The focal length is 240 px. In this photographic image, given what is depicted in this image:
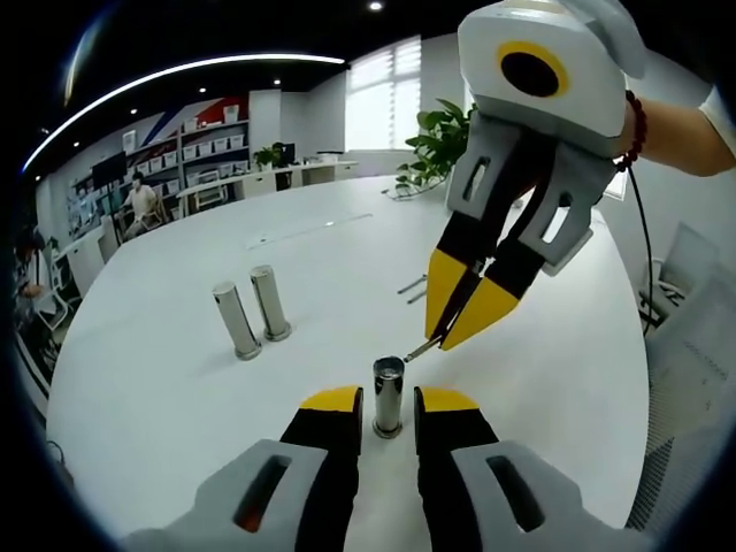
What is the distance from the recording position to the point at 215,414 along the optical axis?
0.123 meters

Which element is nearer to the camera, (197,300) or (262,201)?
(197,300)

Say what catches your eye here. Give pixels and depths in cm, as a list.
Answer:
- pin (388, 385): 10.0 cm

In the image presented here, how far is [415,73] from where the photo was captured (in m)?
2.350

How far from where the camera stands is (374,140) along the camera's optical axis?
11.085ft

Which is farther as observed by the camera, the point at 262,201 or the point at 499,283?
the point at 262,201

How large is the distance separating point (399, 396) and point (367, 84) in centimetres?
438.0

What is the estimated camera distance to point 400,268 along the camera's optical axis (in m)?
0.315

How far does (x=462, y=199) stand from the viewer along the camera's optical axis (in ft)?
0.369

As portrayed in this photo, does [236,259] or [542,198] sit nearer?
[542,198]

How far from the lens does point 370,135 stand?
3.382 m

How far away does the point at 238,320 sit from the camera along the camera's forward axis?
0.161 m

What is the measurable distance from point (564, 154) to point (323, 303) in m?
0.238

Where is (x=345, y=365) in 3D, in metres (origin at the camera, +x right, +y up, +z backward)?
(-0.030, -0.065, -0.178)

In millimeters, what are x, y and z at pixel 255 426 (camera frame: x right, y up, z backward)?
(-85, -96, -123)

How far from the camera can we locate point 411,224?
1.590 feet

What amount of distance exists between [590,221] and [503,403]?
13.1cm

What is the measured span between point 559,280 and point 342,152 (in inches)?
163.21
